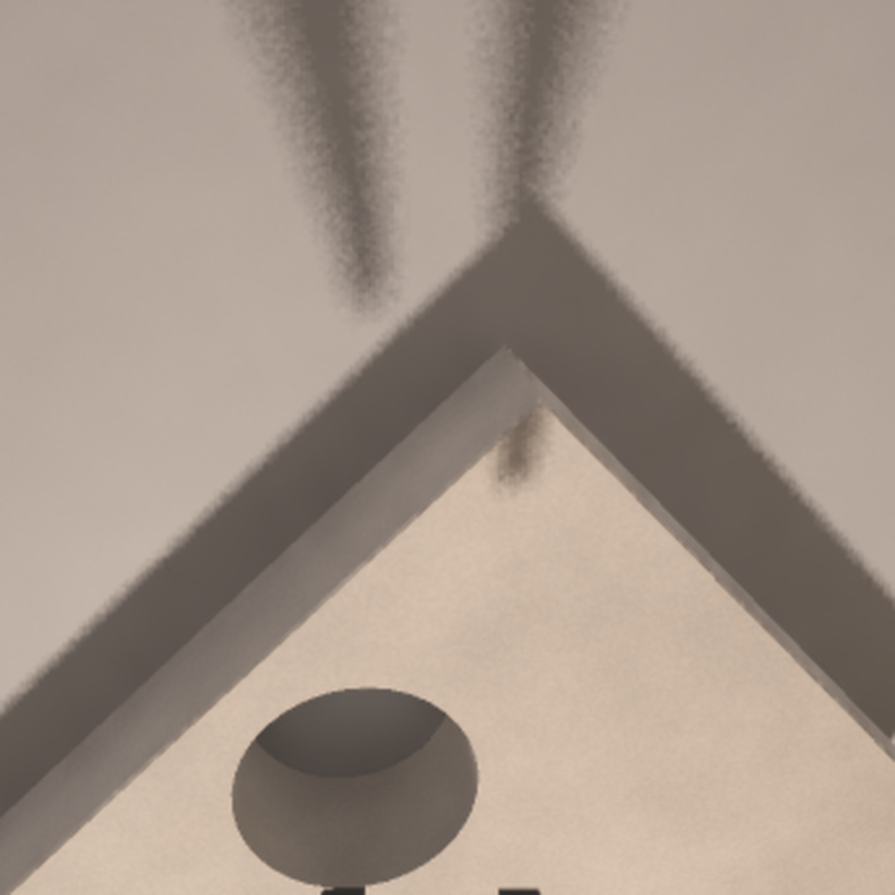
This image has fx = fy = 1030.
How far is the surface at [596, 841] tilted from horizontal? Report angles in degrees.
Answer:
approximately 0 degrees
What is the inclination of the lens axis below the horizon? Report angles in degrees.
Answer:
approximately 66 degrees
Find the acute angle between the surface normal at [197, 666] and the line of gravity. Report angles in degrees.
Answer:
approximately 90 degrees
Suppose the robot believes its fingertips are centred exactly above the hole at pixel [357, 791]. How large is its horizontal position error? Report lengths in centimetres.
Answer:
approximately 1.7 centimeters
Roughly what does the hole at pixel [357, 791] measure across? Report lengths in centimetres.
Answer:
approximately 3.8 centimeters
